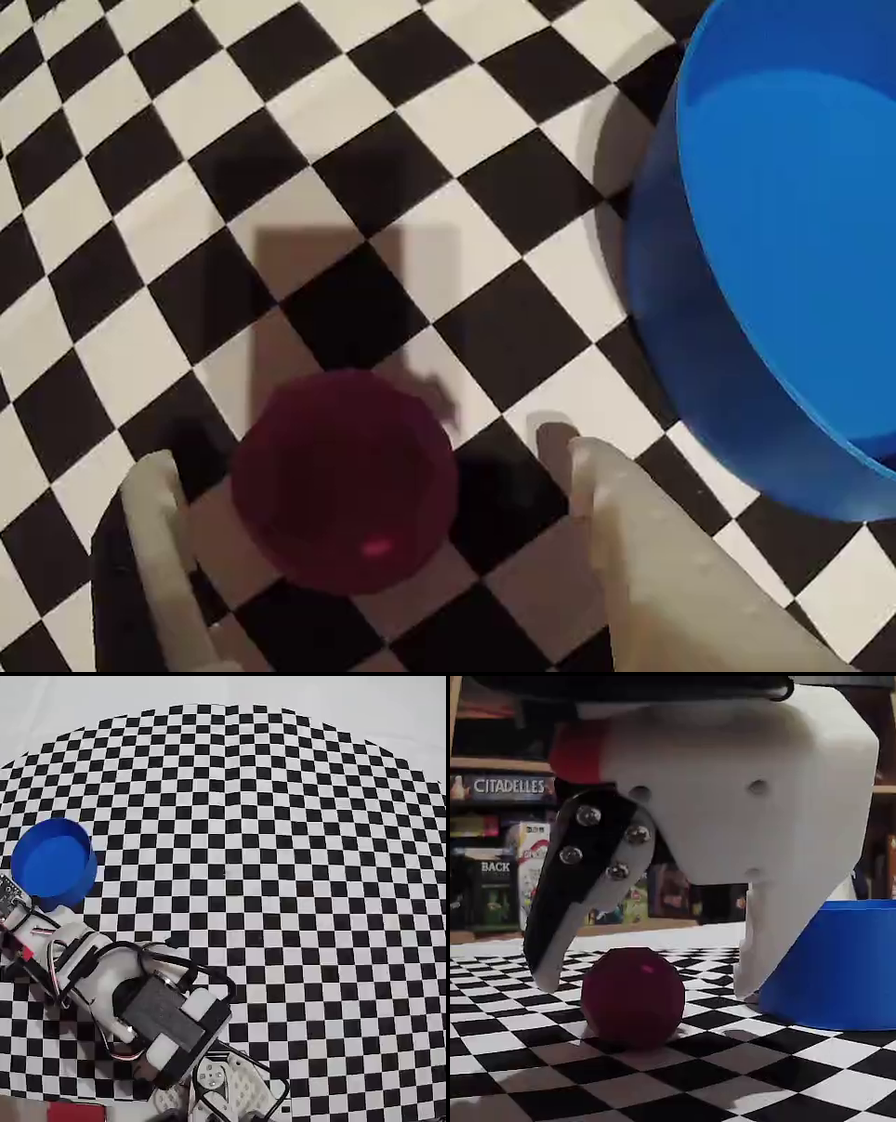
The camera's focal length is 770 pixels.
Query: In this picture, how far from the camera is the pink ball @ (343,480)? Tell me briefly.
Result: 0.099 m, roughly.
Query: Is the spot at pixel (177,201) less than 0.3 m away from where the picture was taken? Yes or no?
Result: Yes
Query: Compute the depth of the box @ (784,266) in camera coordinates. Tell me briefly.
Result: 0.140 m from the camera.
